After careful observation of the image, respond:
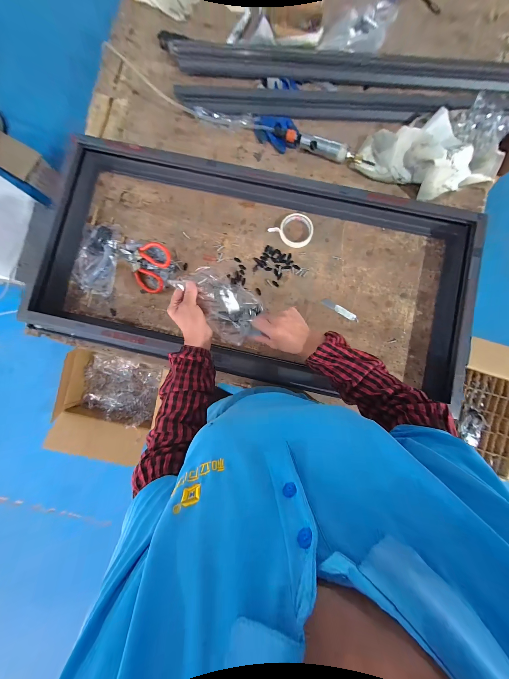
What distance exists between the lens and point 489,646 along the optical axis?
12.4 centimetres

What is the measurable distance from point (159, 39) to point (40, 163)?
1179mm

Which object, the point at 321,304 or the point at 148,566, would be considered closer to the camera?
the point at 148,566

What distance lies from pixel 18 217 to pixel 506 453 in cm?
307.4

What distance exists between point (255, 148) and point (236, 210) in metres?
0.206

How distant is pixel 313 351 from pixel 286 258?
33.0 cm

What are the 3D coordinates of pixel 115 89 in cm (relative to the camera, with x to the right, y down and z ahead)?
(-42.1, -75.8, 65.9)

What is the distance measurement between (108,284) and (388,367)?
32.36 inches

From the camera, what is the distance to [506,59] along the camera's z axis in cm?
64.5

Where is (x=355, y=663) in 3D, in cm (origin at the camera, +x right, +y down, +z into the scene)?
(5.5, 17.6, 11.8)

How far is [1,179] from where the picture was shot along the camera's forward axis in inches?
45.63

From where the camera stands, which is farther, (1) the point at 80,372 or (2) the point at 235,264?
(1) the point at 80,372

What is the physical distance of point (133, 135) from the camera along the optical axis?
66.3cm

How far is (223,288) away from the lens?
0.461m

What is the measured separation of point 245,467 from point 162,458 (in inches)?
6.27

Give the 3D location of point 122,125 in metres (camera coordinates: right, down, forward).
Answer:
(-0.402, -0.652, 0.661)

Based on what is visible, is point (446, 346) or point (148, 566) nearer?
point (148, 566)

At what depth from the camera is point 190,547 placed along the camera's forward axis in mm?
176

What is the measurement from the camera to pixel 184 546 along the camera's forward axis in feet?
0.580

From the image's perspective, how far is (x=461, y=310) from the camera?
0.545 metres

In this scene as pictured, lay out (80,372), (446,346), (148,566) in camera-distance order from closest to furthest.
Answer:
(148,566)
(446,346)
(80,372)

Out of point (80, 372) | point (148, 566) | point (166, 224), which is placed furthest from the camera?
point (80, 372)

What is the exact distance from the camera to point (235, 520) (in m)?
0.189
